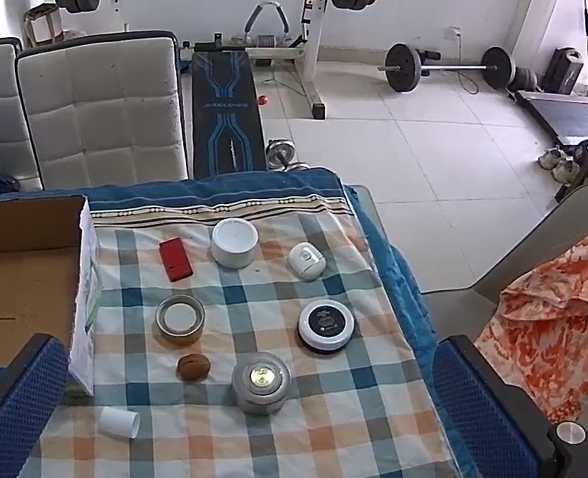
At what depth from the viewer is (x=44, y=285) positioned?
57.0cm

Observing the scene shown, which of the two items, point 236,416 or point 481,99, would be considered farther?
point 481,99

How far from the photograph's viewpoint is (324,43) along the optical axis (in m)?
2.468

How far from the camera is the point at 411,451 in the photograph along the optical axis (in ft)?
1.626

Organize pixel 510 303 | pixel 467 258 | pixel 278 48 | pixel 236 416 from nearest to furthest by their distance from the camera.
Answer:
pixel 236 416 < pixel 510 303 < pixel 467 258 < pixel 278 48

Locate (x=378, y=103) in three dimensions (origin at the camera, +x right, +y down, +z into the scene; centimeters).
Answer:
(48.3, -74.6, 234.1)

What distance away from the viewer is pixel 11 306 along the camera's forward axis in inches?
21.21

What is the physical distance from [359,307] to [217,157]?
4.020ft

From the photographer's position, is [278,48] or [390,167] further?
[278,48]

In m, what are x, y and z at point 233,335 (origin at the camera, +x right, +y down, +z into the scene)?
(-0.079, 0.130, 0.576)

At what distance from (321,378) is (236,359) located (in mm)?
112

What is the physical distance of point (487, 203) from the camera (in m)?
1.957

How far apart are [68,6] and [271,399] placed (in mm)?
1865

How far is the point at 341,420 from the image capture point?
0.516m

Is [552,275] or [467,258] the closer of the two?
[552,275]

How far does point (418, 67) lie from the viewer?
225.9 cm

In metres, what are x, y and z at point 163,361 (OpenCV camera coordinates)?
(-0.165, 0.160, 0.536)

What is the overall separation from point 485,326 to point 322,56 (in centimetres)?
203.5

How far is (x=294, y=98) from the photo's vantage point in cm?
225.1

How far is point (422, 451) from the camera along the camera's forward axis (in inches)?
19.51

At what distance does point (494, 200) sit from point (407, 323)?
1623 millimetres

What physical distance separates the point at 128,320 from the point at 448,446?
460mm

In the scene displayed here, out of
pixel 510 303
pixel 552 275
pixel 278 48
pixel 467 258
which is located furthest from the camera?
pixel 278 48
